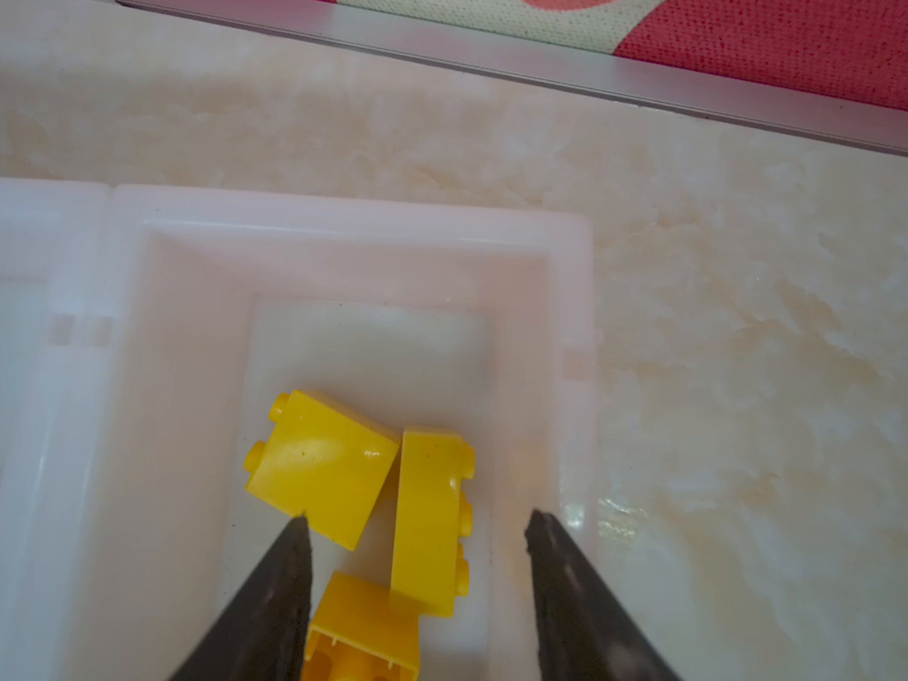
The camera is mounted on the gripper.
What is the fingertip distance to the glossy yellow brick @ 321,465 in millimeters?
53 mm
